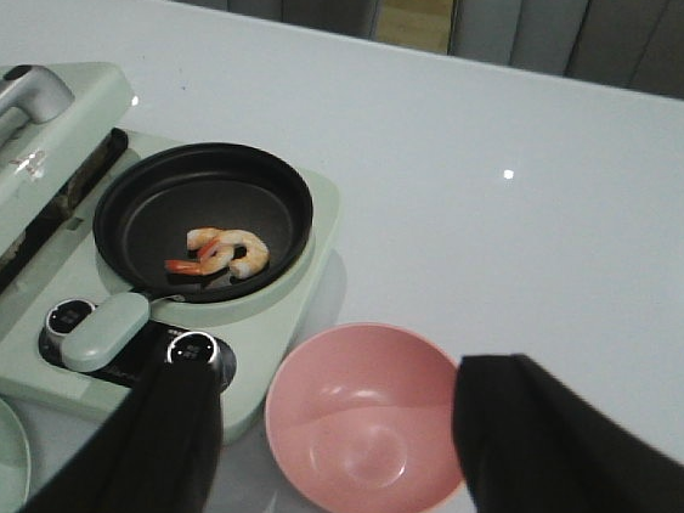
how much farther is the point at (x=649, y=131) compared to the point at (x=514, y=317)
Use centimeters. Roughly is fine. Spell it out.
nineteen centimetres
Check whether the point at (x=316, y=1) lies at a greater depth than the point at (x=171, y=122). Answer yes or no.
yes
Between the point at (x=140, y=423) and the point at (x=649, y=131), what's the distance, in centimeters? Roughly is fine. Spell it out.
seventy-three centimetres
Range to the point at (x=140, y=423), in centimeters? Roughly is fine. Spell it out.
nine centimetres
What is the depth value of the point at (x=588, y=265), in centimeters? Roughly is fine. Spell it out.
fifty-five centimetres
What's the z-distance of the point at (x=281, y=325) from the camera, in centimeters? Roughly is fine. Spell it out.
forty-one centimetres
